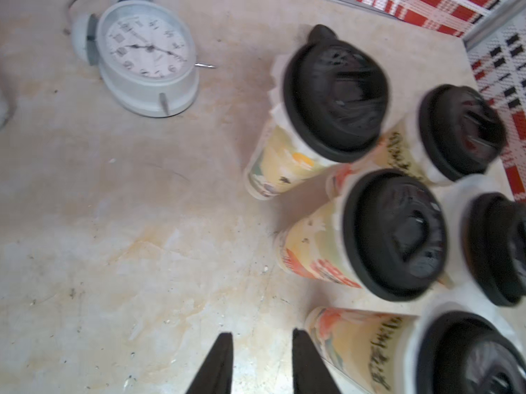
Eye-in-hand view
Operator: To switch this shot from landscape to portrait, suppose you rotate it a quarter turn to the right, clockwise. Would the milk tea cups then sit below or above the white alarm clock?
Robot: below
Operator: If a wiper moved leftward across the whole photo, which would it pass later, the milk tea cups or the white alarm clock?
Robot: the white alarm clock
